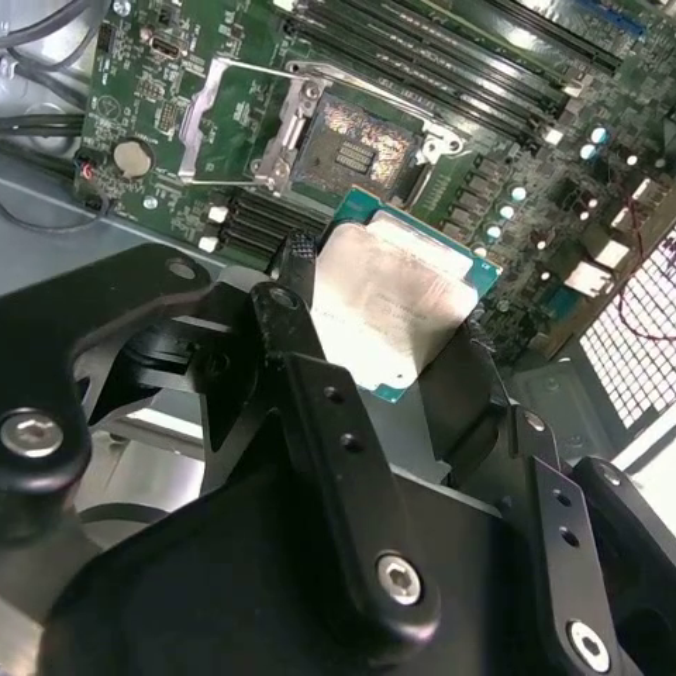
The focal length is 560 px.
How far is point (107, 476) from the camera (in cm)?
40.9
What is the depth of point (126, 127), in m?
0.304
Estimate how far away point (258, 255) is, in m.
0.345
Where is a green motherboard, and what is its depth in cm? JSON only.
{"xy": [506, 120], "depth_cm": 29.5}
